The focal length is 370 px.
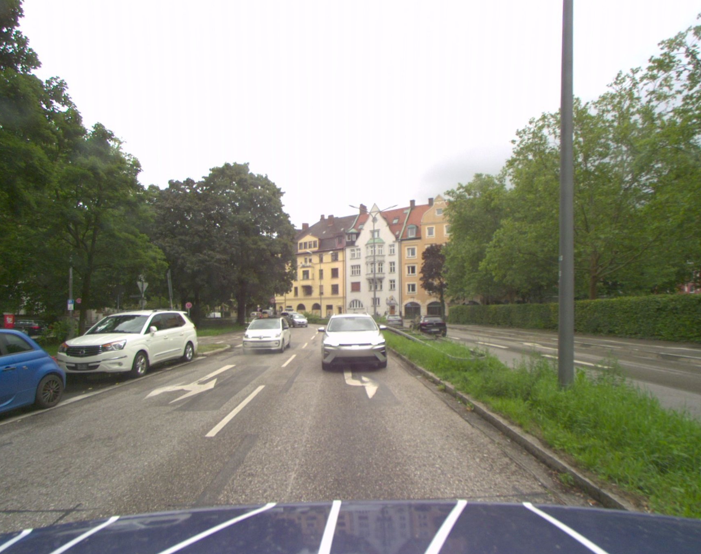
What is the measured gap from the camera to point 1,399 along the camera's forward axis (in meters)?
5.29

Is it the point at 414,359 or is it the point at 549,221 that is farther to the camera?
the point at 549,221

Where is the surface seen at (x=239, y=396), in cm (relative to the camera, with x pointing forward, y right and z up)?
(747, -235, -249)

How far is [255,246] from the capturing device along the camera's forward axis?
33.9m

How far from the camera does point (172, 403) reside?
7019 millimetres

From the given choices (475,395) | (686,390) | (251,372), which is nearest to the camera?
(475,395)

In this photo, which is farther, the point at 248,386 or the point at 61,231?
the point at 61,231

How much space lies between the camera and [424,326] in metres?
22.5

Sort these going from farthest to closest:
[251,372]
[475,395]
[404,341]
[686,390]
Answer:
[404,341] → [251,372] → [686,390] → [475,395]

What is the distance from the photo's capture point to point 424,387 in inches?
311

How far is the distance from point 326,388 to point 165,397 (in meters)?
3.42

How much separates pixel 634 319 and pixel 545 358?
766 centimetres

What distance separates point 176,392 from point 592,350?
49.3 ft

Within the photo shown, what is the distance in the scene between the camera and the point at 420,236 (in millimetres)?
73504

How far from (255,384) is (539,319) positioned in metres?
22.3

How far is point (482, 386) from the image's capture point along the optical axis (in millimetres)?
6619

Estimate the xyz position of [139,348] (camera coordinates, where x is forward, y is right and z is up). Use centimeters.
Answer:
(939, -554, -188)

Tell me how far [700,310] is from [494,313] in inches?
710

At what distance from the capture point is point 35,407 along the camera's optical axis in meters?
5.86

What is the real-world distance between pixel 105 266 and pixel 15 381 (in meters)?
12.8

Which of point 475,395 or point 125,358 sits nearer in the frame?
point 475,395

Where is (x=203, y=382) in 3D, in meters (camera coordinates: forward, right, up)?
(9.02, -3.74, -2.66)

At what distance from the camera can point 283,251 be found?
41315 mm
